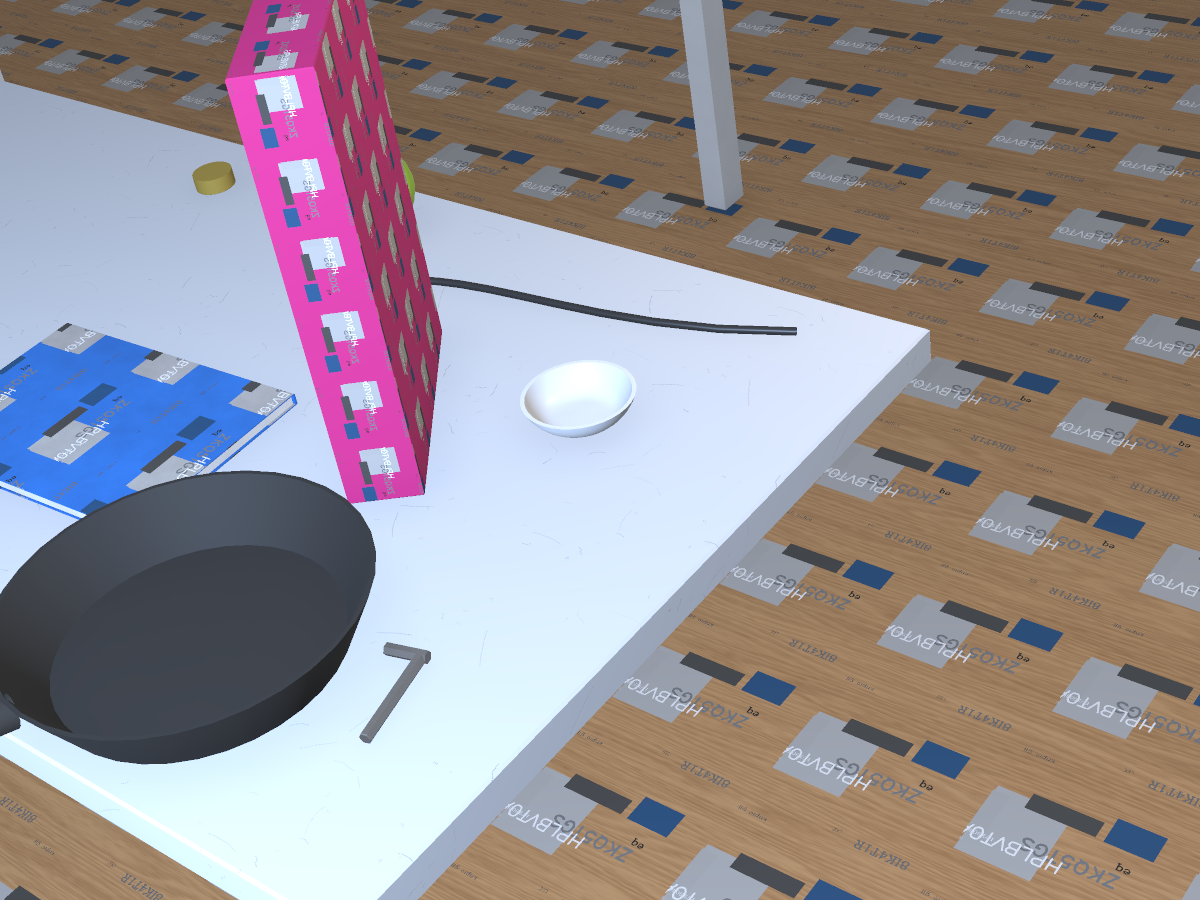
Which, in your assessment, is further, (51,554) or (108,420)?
(108,420)

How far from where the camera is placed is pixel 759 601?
2.103 metres

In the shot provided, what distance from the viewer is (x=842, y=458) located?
229.1 centimetres

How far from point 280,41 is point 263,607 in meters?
0.347

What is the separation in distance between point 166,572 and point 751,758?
2.908 ft

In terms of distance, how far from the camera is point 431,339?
1.319 metres

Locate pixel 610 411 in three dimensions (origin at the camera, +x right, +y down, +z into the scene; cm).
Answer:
(0.7, -2.6, 125.3)

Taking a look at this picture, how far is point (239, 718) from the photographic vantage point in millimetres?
1015

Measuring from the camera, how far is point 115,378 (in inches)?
53.91

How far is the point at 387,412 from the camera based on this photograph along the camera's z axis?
1173 mm

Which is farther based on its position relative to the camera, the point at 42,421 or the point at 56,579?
the point at 42,421

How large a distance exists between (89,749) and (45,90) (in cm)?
279.8

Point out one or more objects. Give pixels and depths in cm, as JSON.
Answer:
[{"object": "hex key", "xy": [398, 687], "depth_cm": 105.9}, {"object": "box", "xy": [342, 233], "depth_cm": 109.3}]

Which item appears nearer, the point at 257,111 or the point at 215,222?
the point at 257,111

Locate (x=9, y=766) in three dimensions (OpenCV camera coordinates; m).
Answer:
(-0.670, 0.359, 2.064)

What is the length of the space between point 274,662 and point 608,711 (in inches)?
36.85

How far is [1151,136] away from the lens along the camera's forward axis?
9.240 feet

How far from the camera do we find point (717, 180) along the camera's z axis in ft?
9.162
